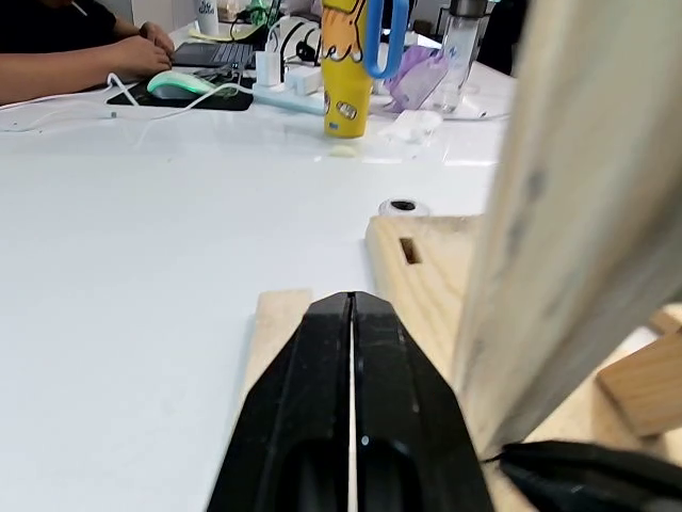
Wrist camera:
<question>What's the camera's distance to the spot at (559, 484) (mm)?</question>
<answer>Depth: 107 mm.</answer>
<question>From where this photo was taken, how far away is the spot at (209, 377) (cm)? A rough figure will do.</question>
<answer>The camera is 19 cm from the spot at (209, 377).</answer>
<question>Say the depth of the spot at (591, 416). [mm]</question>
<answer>Estimated at 168 mm.</answer>
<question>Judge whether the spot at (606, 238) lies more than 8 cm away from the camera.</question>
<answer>no</answer>
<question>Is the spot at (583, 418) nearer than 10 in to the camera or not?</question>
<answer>yes</answer>
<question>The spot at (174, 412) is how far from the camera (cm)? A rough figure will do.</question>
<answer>Somewhere near 17 cm.</answer>
